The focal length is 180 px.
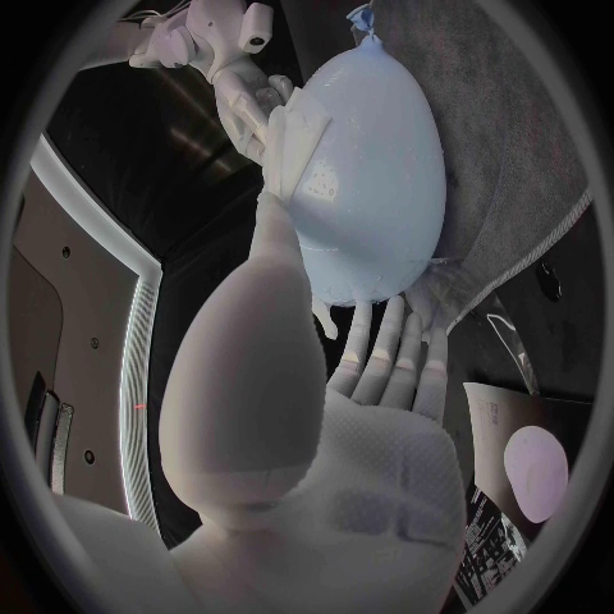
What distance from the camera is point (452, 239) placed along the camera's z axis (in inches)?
5.31

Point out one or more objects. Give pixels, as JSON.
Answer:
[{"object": "balloon", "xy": [371, 166]}]

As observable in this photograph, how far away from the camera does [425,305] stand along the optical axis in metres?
0.211
